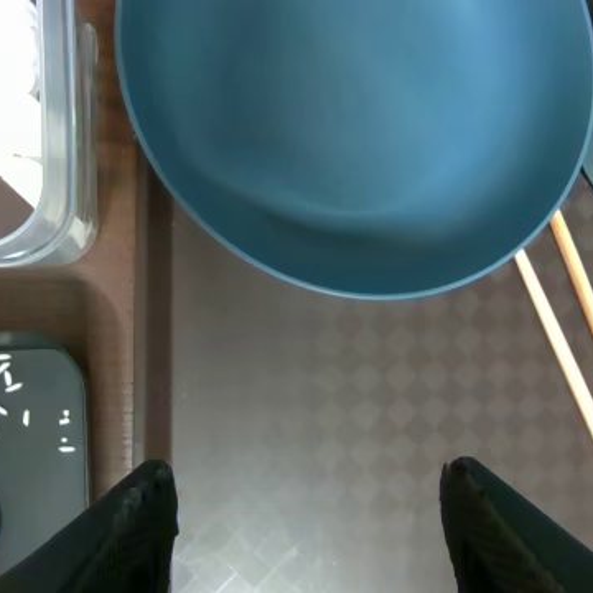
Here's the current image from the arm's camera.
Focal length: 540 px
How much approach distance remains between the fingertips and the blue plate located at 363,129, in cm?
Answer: 20.1
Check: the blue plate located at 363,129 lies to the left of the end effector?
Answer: No
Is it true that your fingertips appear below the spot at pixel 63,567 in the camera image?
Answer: No
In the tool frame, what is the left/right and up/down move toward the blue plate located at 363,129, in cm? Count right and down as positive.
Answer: [2.6, -3.1]
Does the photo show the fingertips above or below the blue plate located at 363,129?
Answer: Below
